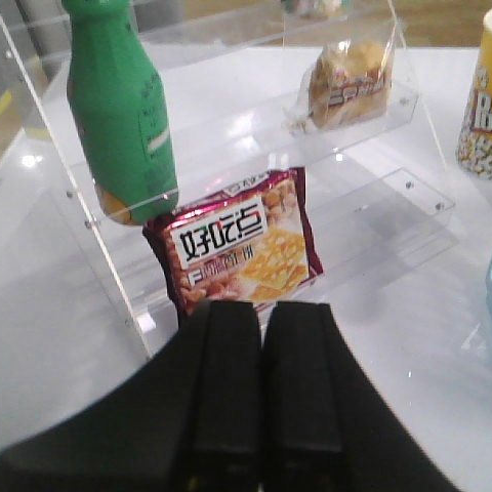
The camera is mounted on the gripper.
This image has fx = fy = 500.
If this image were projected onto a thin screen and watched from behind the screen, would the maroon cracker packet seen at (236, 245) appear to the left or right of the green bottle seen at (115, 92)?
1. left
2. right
1
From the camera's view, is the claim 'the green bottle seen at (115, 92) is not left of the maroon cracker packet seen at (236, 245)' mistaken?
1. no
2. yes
2
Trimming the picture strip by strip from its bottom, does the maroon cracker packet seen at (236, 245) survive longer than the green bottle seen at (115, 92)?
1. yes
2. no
2
